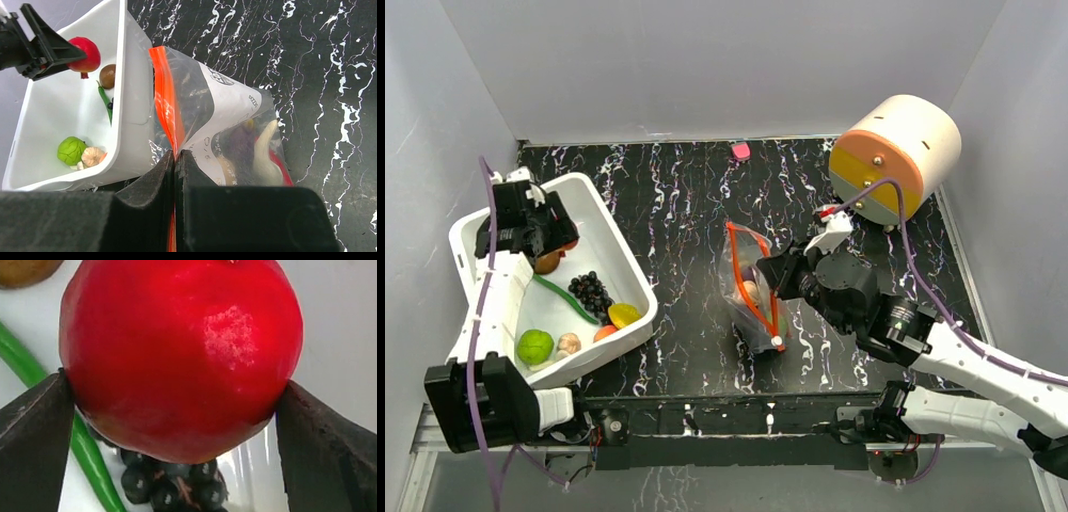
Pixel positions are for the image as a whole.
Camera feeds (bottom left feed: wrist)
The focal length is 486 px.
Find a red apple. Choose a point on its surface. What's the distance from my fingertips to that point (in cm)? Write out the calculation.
Where the fingertips would meet: at (174, 386), depth ≈ 14.9 cm
Red apple: at (179, 337), depth ≈ 11.5 cm
Forward = object depth - fingertip depth = 11.5 - 14.9 = -3.4 cm
Right of the fingertips ≈ 0.2 cm
Down from the fingertips ≈ -1.6 cm
Total distance = sqrt(forward^2 + right^2 + down^2) = sqrt((-3.4)^2 + 0.2^2 + (-1.6)^2) = 3.8 cm
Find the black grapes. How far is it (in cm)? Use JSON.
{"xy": [174, 500], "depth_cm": 27.5}
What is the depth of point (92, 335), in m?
0.123
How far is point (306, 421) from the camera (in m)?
0.110
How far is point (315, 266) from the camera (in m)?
0.247
